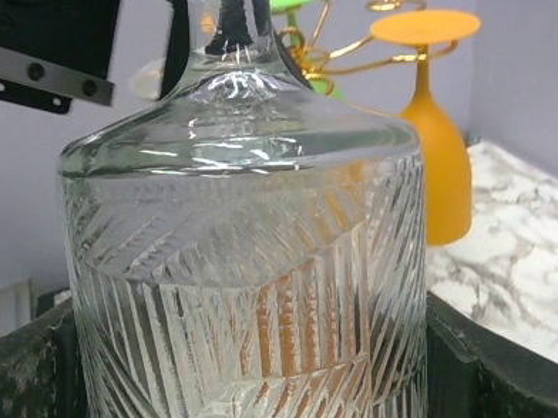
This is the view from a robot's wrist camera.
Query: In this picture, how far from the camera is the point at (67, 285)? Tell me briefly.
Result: The camera is separated from the point at (67, 285) by 32.0 inches.
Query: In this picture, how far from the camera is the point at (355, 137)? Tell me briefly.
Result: The camera is separated from the point at (355, 137) by 3.5 inches.
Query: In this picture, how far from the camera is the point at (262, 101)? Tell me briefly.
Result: The camera is separated from the point at (262, 101) by 3.7 inches.
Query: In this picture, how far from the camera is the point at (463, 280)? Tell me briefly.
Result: The camera is separated from the point at (463, 280) by 26.0 inches.
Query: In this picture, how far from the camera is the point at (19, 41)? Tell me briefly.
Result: The camera is separated from the point at (19, 41) by 7.4 inches.
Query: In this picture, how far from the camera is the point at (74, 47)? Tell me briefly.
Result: The camera is separated from the point at (74, 47) by 8.0 inches.
